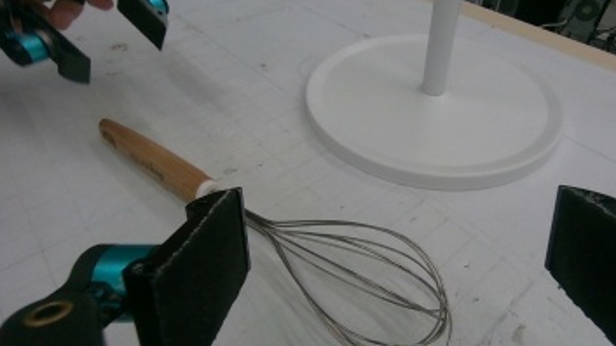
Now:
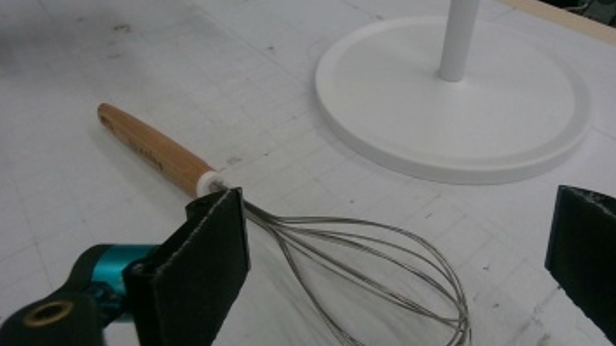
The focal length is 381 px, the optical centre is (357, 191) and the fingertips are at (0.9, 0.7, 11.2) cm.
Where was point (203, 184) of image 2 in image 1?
[202, 192]
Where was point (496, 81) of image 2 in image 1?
[475, 94]
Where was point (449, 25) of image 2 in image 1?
[430, 42]
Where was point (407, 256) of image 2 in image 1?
[394, 255]
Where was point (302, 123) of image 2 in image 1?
[294, 135]
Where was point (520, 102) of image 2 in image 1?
[498, 113]
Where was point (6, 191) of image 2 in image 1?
[11, 202]
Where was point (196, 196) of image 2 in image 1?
[196, 199]
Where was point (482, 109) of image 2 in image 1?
[462, 120]
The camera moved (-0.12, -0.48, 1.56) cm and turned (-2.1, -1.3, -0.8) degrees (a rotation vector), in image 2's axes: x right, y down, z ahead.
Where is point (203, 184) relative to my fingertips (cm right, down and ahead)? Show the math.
Same point in image 1: (202, 192)
Lens distortion: small
With the camera's turn undone = (202, 192) rotated by (2.1, 1.3, 0.8) degrees = (212, 176)
Disparity in x = 212 - 203 = 9 px, too small to triangulate
Depth ~ 20.0 cm
Right of the camera = (x - centre x) * depth / focal length = (203 - 357) * 20.0 / 381 = -8.1 cm
Down from the camera = (y - centre y) * depth / focal length = (184 - 191) * 20.0 / 381 = -0.4 cm
Offset = (right, down, depth) - fingertips = (-8.1, -0.4, 20.0) - (0.9, 0.7, 11.2) = (-9.0, -1.1, 8.8) cm
Would closing now pinch that exact spot? no
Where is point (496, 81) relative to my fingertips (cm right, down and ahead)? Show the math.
Same point in image 1: (475, 94)
Lens distortion: small
With the camera's turn undone = (475, 94) rotated by (2.1, 1.3, 0.8) degrees = (487, 80)
Disparity in x = 487 - 496 = -9 px, too small to triangulate
Depth ~ 28.6 cm
Right of the camera = (x - centre x) * depth / focal length = (496 - 357) * 28.6 / 381 = 10.4 cm
Down from the camera = (y - centre y) * depth / focal length = (81 - 191) * 28.6 / 381 = -8.3 cm
Offset = (right, down, depth) - fingertips = (10.4, -8.3, 28.6) - (0.9, 0.7, 11.2) = (9.5, -9.0, 17.4) cm
Would closing now pinch that exact spot? no
